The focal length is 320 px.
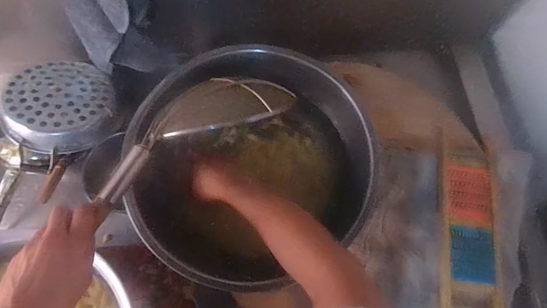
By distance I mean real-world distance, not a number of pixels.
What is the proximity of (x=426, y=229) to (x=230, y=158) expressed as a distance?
0.375 m

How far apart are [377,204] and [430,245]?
113 millimetres

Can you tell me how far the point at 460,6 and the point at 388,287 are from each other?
0.580m

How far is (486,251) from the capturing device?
0.540m

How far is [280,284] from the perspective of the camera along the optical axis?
1.497ft

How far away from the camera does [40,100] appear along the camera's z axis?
1.969ft

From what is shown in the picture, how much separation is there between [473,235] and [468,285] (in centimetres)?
8.2

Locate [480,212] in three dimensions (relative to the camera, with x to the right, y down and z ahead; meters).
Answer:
(0.355, 0.100, 0.551)

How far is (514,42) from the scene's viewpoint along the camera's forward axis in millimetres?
750

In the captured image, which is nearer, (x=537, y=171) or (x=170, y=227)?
(x=170, y=227)

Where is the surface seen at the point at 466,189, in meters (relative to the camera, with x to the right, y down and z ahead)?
(0.338, 0.062, 0.564)

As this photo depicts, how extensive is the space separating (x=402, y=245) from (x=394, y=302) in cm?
9.3

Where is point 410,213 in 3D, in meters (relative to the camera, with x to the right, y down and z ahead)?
(0.245, 0.106, 0.576)

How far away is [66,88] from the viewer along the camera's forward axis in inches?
24.71

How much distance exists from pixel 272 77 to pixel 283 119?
0.082 metres

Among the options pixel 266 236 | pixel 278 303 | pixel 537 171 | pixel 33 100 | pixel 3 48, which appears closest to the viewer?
pixel 266 236

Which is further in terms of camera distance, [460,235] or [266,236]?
[460,235]

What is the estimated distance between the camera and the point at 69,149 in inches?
23.85

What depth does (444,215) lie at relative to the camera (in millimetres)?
560

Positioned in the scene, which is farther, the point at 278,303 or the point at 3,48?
the point at 3,48

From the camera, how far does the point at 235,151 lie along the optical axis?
0.620 metres

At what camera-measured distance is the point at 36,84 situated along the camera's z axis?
0.617m

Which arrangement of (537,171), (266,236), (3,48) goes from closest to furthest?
1. (266,236)
2. (537,171)
3. (3,48)
